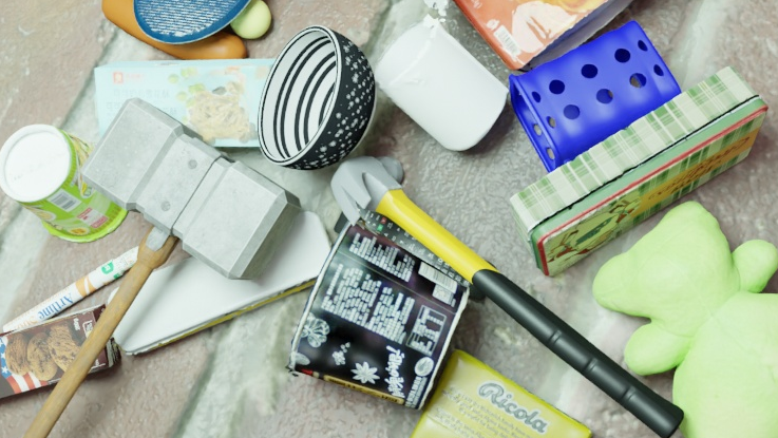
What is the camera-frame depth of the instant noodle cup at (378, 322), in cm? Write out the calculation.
Opposite edges: (387, 218), (325, 381)
Real span across the line of sight ≈ 13.8 cm
Apparent span = √((387 − 325)² + (381 − 218)²) = 174 px
Focal length ≈ 970 px
Distance = focal length × real span / apparent span = 970 × 13.8 / 174 = 76.9 cm
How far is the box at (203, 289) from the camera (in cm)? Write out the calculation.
Opposite edges: (116, 328), (330, 242)
Real span across the line of sight ≈ 20.4 cm
Apparent span = √((330 − 116)² + (328 − 242)²) = 231 px
Distance = focal length × real span / apparent span = 970 × 20.4 / 231 = 85.7 cm
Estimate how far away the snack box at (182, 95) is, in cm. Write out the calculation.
Opposite edges: (94, 102), (260, 102)
Real span across the line of sight ≈ 15.3 cm
Apparent span = 260 − 94 = 166 px
Distance = focal length × real span / apparent span = 970 × 15.3 / 166 = 89.4 cm
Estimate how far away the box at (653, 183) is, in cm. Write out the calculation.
Opposite edges: (528, 244), (763, 99)
Real span across the line of sight ≈ 22.0 cm
Apparent span = √((763 − 528)² + (244 − 99)²) = 276 px
Distance = focal length × real span / apparent span = 970 × 22.0 / 276 = 77.3 cm
